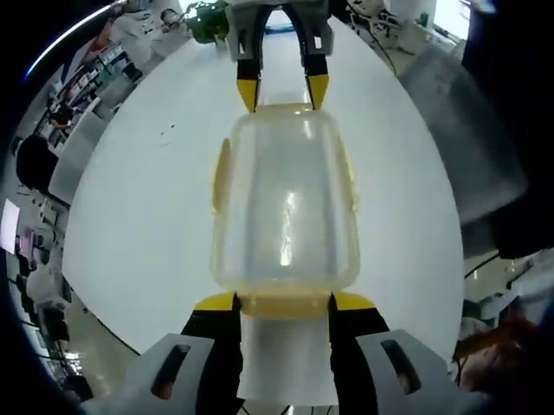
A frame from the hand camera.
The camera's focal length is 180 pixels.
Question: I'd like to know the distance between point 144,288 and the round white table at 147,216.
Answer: about 13.5 centimeters

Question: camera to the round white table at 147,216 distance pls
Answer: about 28.0 centimeters

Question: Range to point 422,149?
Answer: about 26.1 centimeters

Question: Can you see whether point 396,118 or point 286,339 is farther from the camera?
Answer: point 396,118

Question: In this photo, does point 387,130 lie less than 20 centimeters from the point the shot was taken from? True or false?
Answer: false

